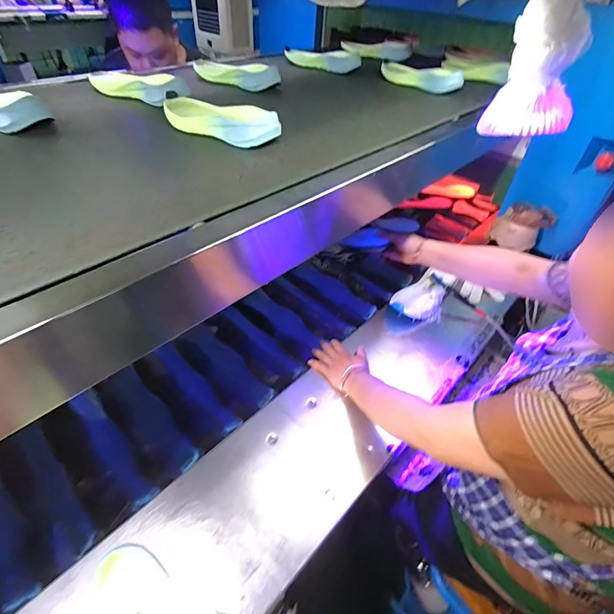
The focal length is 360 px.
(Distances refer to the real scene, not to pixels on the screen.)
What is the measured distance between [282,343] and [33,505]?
0.64 meters

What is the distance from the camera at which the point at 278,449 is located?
2.150 feet

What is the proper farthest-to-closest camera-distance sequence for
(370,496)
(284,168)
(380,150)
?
(370,496) > (380,150) > (284,168)

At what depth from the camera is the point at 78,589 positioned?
0.50 metres

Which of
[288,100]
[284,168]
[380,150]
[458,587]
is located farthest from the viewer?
[288,100]

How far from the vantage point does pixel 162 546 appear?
52.3 cm

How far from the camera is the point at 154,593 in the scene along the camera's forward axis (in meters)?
0.48

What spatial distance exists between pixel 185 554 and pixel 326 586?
75.9 cm

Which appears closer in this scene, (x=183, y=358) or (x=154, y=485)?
(x=154, y=485)

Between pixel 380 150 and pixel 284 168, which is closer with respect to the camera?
pixel 284 168

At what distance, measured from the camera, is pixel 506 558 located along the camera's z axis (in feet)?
1.88

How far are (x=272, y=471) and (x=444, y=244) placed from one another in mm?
597

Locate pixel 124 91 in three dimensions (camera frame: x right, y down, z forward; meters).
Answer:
(-0.397, -0.468, 0.775)

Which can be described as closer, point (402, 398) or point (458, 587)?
point (402, 398)

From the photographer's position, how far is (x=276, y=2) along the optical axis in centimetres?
133.7

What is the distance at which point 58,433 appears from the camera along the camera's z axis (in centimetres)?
64.7

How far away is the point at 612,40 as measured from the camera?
81.4cm

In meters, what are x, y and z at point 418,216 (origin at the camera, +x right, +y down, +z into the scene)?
(0.412, -0.332, 1.312)

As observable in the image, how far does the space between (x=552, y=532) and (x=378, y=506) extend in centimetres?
72.5

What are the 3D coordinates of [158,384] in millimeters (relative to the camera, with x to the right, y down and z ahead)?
(-331, 172, 792)

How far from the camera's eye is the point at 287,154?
22.86 inches

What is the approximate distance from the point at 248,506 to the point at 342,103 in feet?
2.79

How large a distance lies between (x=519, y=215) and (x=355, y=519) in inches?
40.97
